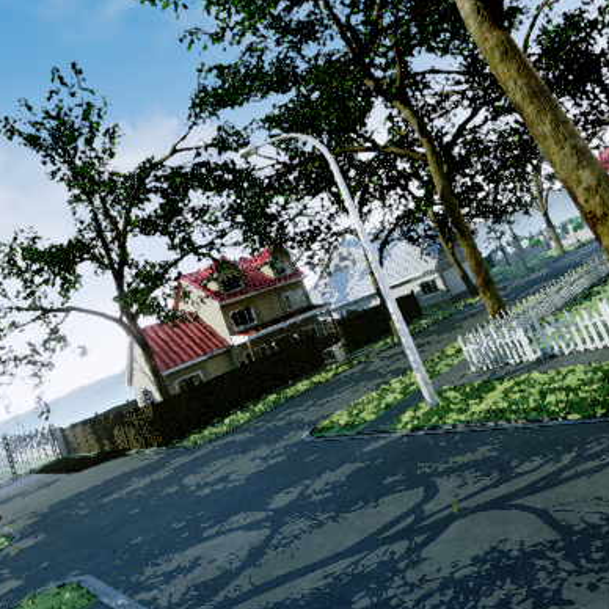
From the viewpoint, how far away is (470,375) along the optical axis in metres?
15.7

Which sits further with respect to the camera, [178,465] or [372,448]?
[178,465]

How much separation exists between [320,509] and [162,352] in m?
25.4

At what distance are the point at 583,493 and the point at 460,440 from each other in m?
3.80

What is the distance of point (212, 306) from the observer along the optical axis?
36039mm

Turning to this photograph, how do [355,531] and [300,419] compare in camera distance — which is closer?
[355,531]

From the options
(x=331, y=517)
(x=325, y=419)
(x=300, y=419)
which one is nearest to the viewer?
(x=331, y=517)

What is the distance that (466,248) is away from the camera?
22561mm

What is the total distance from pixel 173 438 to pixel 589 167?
72.2 ft

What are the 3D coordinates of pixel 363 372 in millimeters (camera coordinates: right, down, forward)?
(2776, 3121, 24935)

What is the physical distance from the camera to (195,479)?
16757 millimetres

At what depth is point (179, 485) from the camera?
1675cm

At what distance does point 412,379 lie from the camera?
60.4 ft

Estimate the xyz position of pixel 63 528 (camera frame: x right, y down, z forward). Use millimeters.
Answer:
(-7882, 7141, 17275)

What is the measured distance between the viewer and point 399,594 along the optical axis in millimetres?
6700

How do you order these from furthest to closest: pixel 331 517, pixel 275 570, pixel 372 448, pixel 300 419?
pixel 300 419
pixel 372 448
pixel 331 517
pixel 275 570

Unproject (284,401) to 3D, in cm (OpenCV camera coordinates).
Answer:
(-102, 457, 2555)

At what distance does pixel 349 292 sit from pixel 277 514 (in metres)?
41.1

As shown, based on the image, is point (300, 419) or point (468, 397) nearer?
point (468, 397)

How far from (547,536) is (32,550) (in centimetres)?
1526

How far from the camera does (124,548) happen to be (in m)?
12.7

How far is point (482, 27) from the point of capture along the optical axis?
13506 mm

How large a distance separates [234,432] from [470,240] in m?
13.3
